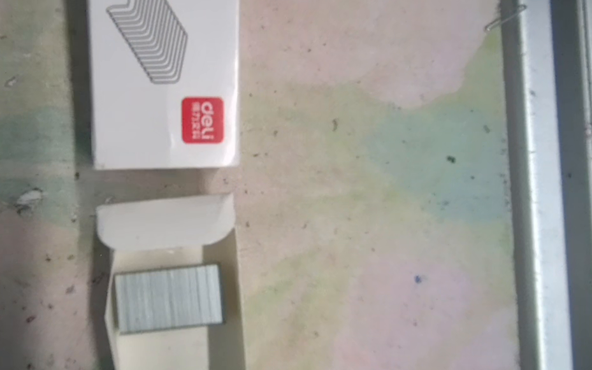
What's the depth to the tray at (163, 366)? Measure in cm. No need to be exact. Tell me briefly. 8 centimetres from the camera.
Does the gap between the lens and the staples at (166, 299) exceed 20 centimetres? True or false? False.
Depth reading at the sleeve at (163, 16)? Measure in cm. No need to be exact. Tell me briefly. 8 centimetres, roughly.
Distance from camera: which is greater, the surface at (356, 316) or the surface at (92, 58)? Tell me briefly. The surface at (356, 316), by depth.
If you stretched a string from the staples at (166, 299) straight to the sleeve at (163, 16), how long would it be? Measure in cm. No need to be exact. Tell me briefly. Just about 5 centimetres.
